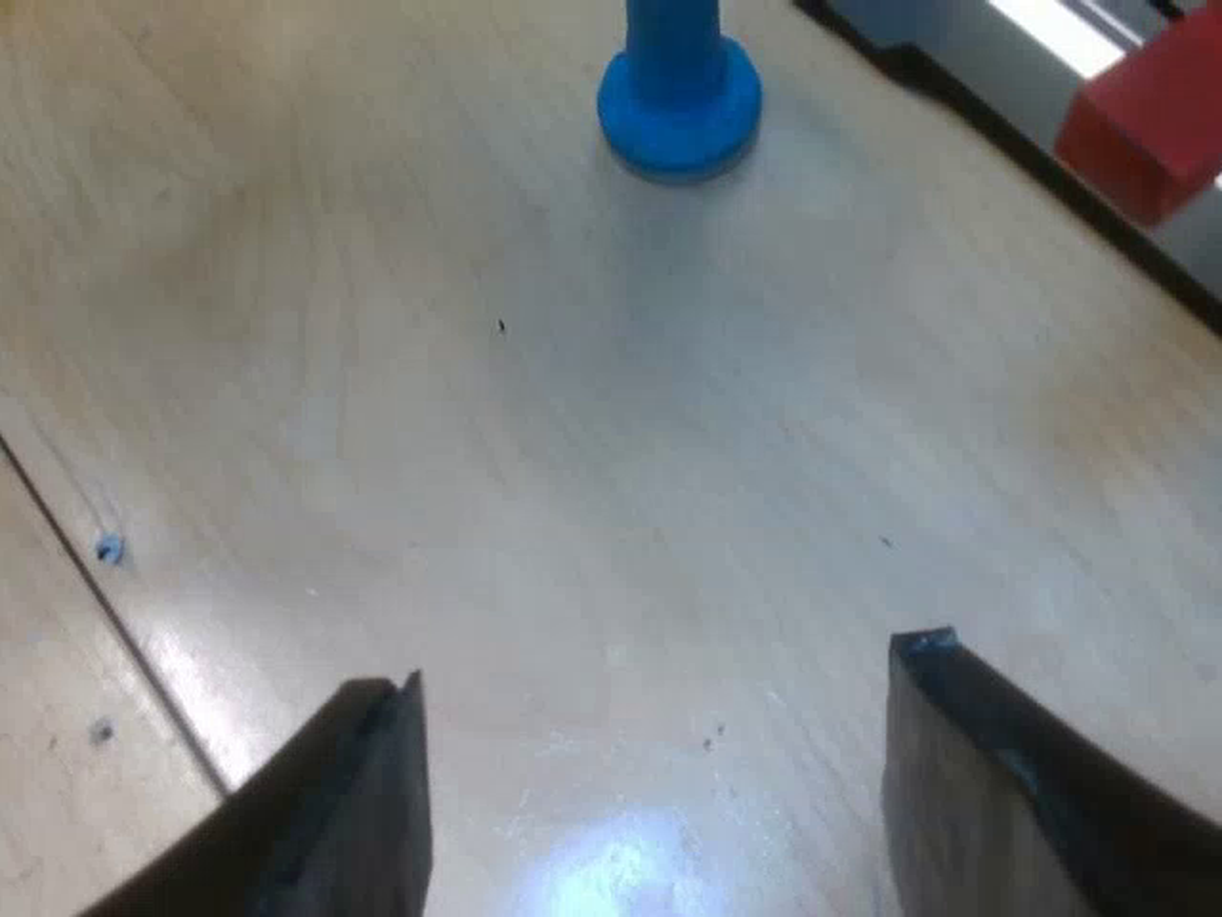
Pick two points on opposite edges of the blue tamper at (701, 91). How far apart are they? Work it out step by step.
True size: about 5.0 cm
Opposite edges: (598, 91), (760, 91)
Size in pixels = 760 - 598 = 162 px
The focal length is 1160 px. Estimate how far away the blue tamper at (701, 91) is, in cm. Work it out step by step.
Depth = focal length * true size / size in pixels = 1160 * 5.0 / 162 = 35.8 cm
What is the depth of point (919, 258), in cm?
34.8
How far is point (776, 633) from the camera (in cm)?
31.2
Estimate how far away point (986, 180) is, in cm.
35.6
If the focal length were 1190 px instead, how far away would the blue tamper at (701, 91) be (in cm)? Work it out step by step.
Depth = focal length * true size / size in pixels = 1190 * 5.0 / 162 = 36.7 cm
